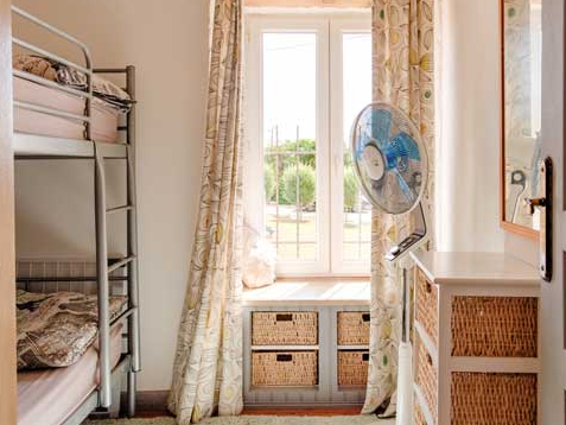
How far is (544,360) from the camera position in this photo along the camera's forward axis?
44.1 inches

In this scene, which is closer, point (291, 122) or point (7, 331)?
point (7, 331)

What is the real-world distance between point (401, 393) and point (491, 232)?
2.55 feet

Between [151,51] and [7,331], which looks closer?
[7,331]

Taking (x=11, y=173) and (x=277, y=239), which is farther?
(x=277, y=239)

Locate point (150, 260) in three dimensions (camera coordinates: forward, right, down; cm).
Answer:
(287, -71, 26)

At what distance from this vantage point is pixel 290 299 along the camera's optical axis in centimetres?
279

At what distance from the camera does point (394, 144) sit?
80.0 inches

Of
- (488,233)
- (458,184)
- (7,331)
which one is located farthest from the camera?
(458,184)

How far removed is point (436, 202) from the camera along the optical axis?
113 inches

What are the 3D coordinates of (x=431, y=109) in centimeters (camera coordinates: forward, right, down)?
(272, 74, -51)

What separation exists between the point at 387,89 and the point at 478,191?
70 cm

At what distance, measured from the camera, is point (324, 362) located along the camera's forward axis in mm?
2805

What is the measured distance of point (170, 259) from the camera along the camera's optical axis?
2.87m

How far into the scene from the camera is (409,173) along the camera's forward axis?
2.01 m

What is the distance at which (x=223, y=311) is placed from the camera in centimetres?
273

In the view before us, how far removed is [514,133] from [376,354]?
1319mm

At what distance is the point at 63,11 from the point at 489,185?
2319mm

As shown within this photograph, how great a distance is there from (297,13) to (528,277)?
7.69ft

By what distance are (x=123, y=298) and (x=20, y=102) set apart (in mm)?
1261

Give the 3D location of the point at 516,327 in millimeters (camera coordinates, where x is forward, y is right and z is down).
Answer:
(1340, 583, 286)

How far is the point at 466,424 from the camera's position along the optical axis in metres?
1.36

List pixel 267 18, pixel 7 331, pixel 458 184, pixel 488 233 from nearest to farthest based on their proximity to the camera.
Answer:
1. pixel 7 331
2. pixel 488 233
3. pixel 458 184
4. pixel 267 18
